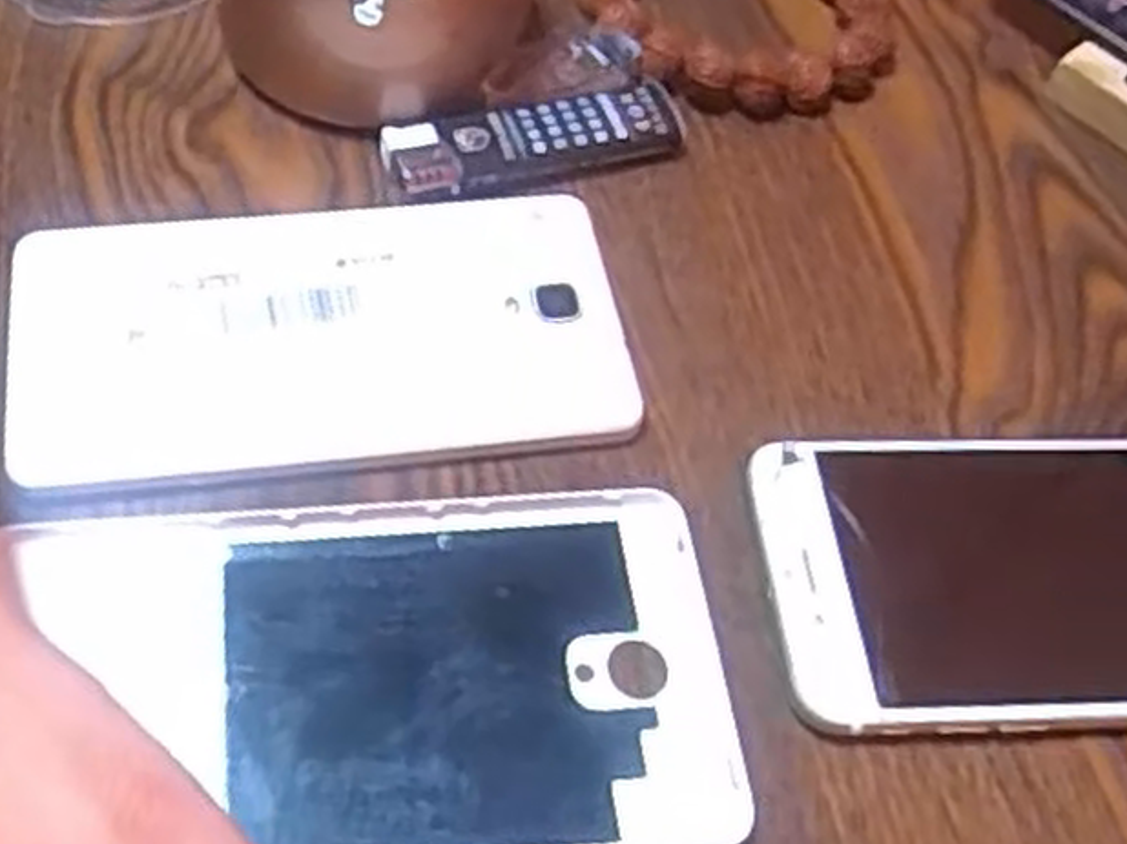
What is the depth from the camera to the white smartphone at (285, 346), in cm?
32.9
